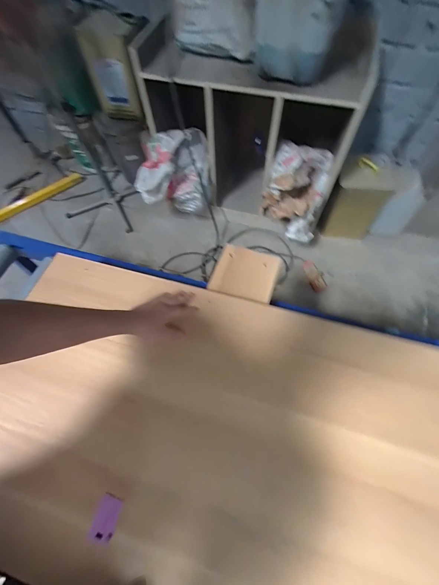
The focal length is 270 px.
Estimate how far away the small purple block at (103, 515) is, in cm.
44.6
